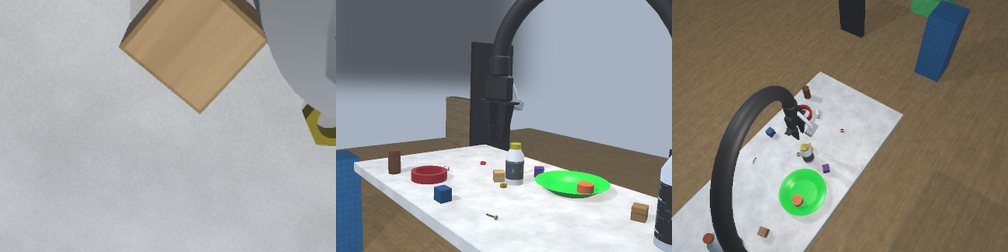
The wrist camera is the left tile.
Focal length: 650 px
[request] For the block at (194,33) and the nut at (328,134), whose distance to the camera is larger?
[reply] The nut
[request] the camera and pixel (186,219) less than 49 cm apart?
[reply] Yes
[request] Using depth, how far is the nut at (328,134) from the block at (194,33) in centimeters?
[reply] ~6.1 cm
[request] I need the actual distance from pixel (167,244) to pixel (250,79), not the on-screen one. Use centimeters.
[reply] ~6.7 cm
